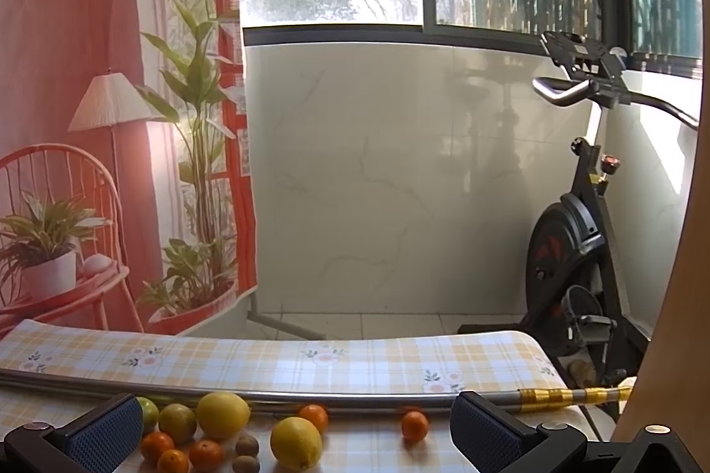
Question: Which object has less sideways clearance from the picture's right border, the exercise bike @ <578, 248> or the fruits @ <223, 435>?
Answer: the exercise bike

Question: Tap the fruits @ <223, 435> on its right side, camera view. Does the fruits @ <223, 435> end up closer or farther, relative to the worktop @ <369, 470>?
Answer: farther

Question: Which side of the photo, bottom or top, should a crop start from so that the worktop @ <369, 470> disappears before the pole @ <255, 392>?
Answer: bottom

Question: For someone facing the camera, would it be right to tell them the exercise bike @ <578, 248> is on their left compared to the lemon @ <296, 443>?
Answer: yes

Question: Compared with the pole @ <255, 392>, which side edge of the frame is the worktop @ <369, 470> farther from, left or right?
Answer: left

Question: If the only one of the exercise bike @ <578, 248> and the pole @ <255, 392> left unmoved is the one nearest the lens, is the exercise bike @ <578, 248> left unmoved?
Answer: no

